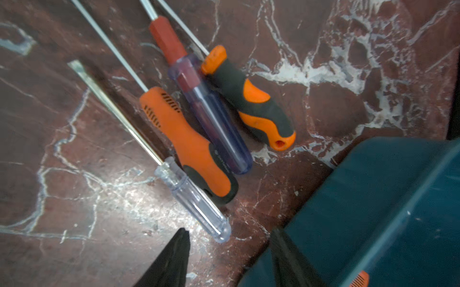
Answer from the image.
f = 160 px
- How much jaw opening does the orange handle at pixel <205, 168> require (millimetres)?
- The orange handle at pixel <205, 168> measures 19 millimetres across.
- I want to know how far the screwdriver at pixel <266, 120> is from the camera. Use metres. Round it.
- The screwdriver at pixel <266, 120> sits 0.10 metres from the camera.
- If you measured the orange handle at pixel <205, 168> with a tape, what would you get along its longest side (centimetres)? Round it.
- The longest measurement of the orange handle at pixel <205, 168> is around 8 centimetres.
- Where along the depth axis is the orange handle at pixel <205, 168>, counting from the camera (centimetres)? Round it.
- The orange handle at pixel <205, 168> appears at a camera distance of 10 centimetres.
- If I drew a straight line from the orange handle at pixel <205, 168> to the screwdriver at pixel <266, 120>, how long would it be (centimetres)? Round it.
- Measured in 3D, the distance from the orange handle at pixel <205, 168> to the screwdriver at pixel <266, 120> is 5 centimetres.
